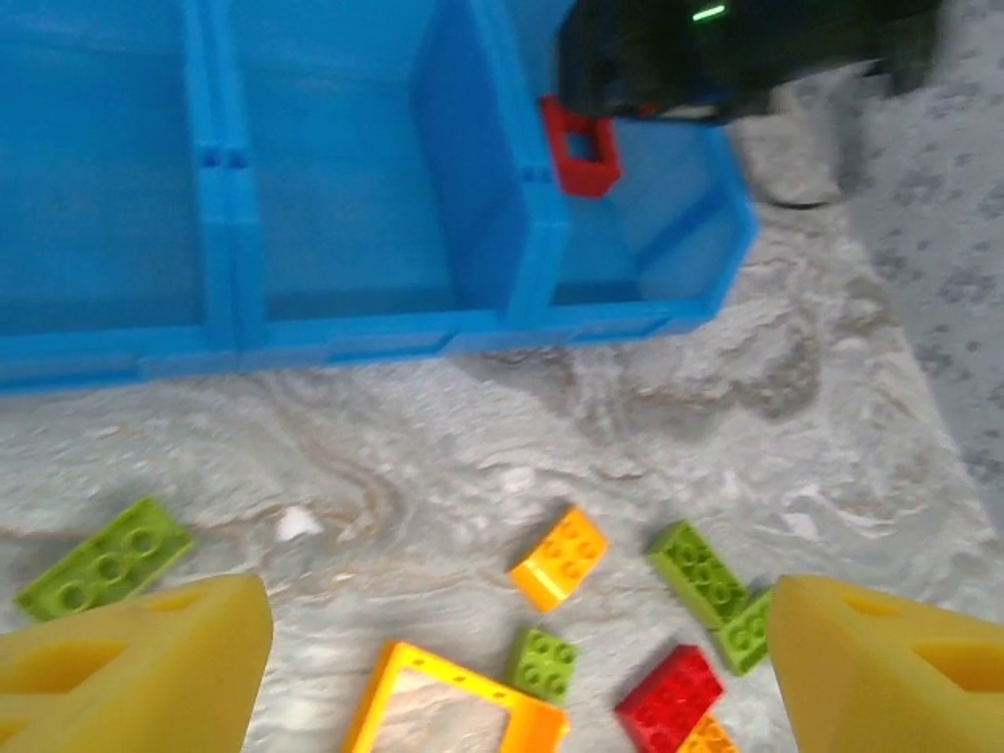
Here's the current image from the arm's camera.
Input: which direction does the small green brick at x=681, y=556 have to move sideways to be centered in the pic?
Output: left
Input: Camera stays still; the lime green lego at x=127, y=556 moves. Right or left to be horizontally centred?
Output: right
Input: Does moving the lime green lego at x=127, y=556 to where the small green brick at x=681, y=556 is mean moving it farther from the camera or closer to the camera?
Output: farther
